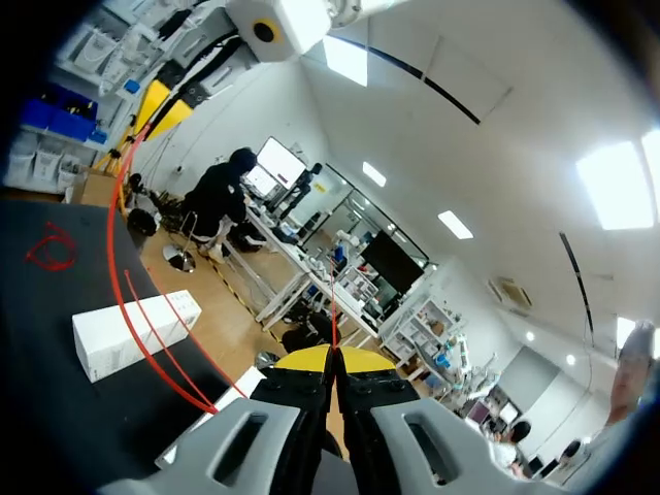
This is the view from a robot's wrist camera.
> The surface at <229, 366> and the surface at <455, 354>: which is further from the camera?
The surface at <455, 354>
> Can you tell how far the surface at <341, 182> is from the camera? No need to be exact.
5.5 m
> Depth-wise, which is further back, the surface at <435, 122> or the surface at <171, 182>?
The surface at <171, 182>
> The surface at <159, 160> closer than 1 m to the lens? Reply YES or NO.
NO
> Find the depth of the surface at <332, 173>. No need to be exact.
5.6 m
